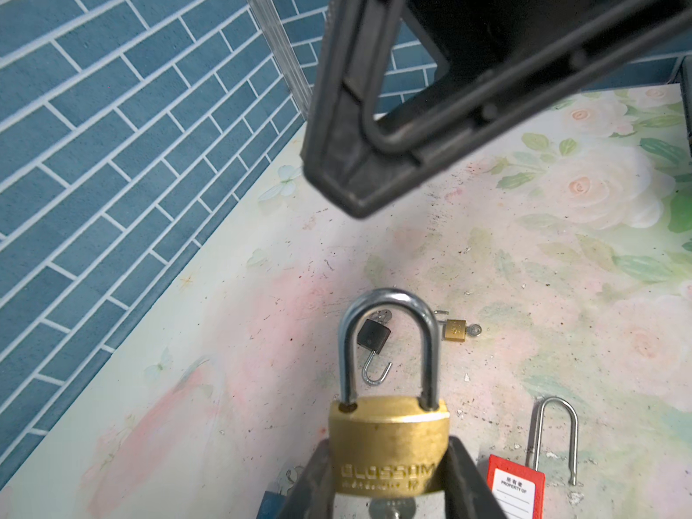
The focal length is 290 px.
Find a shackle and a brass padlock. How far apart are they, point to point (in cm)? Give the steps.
Shackle: pixel (391, 296), depth ≈ 8.4 cm
Brass padlock: pixel (388, 434), depth ≈ 8.3 cm
Difference in the image plane ≈ 3.6 cm
Depth difference = 8.4 - 8.3 = 0.1 cm
Distance = √(difference in the image plane² + depth difference²) = √(3.6² + 0.1²) = 3.6 cm
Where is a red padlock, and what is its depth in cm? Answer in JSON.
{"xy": [517, 483], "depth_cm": 21.4}
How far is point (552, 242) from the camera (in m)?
0.337
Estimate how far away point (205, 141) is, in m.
0.564
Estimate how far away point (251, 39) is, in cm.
61.5
